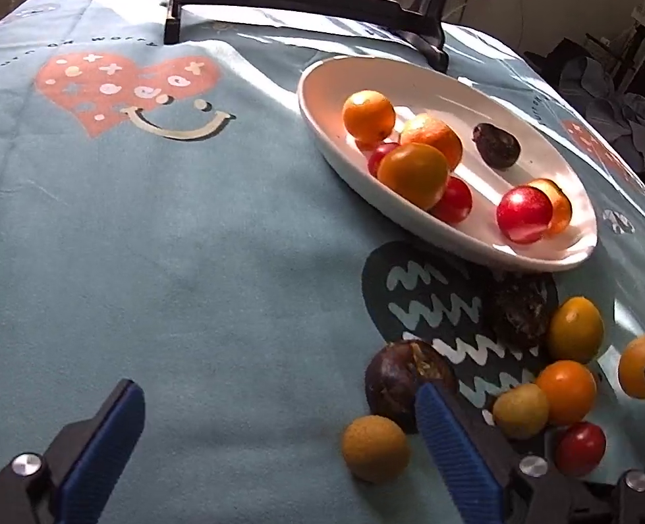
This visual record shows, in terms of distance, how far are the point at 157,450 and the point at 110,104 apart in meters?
0.240

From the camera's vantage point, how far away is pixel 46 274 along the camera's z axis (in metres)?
0.158

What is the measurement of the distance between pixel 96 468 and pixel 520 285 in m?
0.228

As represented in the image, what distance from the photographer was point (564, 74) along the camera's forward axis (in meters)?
1.005

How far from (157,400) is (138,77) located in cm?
26.6

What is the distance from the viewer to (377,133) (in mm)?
269

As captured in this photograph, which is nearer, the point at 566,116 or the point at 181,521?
the point at 181,521

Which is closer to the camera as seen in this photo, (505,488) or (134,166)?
(505,488)

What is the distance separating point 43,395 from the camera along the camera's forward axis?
127 mm

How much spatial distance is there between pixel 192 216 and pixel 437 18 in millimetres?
476

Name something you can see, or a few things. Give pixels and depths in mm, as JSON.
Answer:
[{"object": "dark purple fruit", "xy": [402, 380], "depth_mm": 157}]

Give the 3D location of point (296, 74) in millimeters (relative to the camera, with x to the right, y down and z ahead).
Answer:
(-22, -177, 354)

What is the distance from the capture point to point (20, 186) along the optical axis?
181 mm

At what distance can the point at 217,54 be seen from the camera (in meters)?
0.338

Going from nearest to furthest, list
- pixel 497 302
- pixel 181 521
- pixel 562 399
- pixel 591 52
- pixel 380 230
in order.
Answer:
pixel 181 521 < pixel 562 399 < pixel 497 302 < pixel 380 230 < pixel 591 52

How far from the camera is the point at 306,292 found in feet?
0.649

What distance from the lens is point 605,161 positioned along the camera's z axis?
44.1 cm

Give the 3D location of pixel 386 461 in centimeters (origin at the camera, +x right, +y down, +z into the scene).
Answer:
(2.5, 7.4, 13.7)
